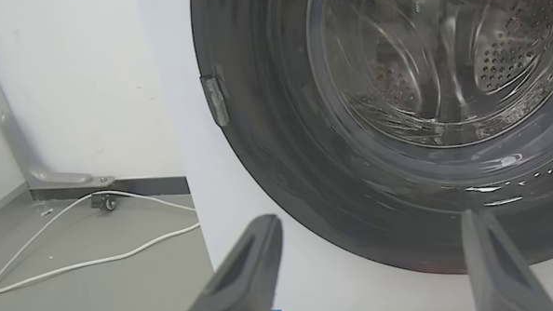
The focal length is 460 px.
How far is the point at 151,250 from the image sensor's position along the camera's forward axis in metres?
1.080

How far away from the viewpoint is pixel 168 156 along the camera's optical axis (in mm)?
1233

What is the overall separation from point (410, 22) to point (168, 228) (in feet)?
2.782

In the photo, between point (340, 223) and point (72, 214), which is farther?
point (72, 214)

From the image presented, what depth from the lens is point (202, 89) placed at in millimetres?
487

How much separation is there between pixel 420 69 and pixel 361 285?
0.277 meters

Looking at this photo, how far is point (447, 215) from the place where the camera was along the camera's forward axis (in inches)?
18.13

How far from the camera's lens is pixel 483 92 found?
470 millimetres

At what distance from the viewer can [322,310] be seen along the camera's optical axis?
0.596 m

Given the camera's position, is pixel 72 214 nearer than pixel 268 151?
No

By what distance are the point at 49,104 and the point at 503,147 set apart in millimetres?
1101

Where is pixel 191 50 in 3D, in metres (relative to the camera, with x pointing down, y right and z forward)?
(-0.098, -0.077, 0.472)

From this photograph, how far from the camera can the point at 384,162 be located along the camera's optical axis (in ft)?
1.632

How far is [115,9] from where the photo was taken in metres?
1.096

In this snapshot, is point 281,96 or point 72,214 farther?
point 72,214

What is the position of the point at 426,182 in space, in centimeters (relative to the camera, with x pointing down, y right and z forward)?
(2.9, 16.1, 47.9)

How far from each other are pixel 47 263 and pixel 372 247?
0.870 meters

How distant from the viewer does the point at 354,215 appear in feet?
1.577

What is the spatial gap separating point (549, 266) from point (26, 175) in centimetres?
125.6

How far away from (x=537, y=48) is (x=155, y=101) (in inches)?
35.94

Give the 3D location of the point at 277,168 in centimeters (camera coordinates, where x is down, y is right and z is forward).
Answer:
(1.3, 0.2, 47.6)
